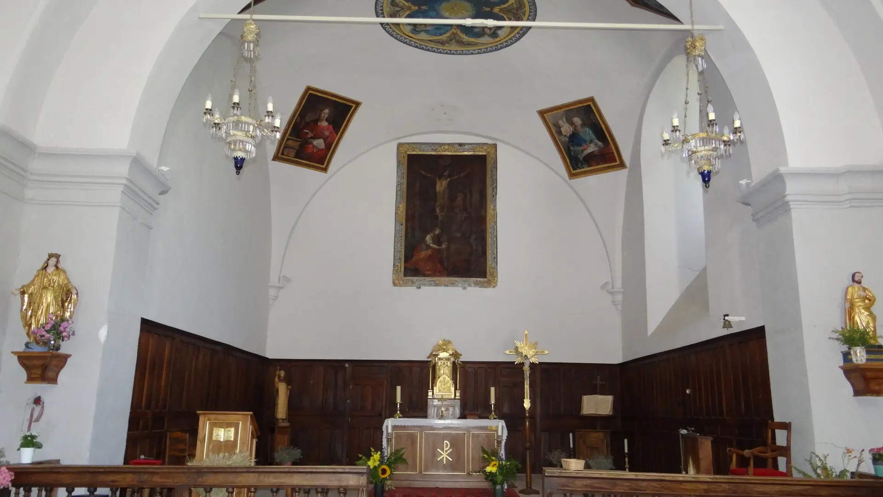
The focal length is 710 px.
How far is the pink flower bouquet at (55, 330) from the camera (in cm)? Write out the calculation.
Edges: (31, 331), (74, 331)
Actual size ≈ 35.8 cm
Apparent size = 74 - 31 = 43 px
Distance = focal length * actual size / apparent size = 710 * 35.8 / 43 = 591.1 cm
